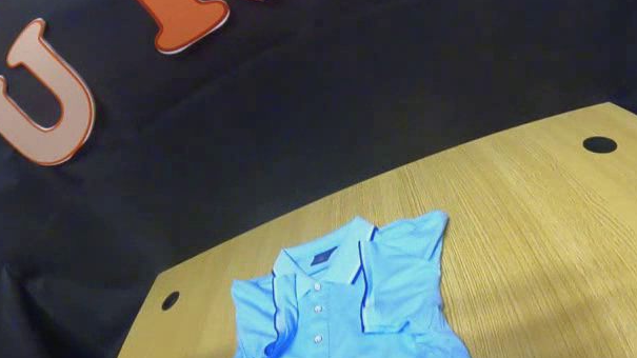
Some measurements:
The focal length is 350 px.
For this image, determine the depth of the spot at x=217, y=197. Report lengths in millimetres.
597 millimetres
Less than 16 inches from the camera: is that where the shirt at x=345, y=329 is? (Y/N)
Y
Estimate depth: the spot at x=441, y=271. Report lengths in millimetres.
322 millimetres
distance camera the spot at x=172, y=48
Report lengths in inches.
16.2 inches
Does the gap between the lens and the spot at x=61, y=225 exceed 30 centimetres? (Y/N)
Y
